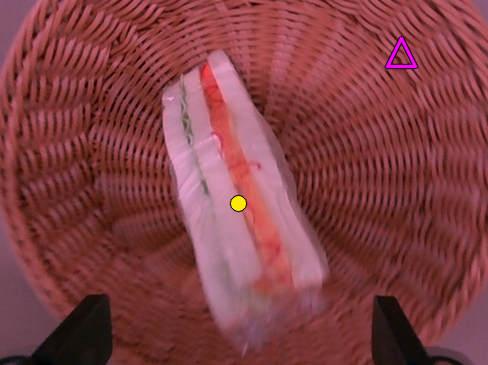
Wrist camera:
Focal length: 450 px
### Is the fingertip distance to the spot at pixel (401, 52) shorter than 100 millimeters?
no

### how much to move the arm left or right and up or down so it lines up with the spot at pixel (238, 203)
5 millimeters to the left, then 28 millimeters up

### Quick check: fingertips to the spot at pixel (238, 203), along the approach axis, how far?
38 millimeters

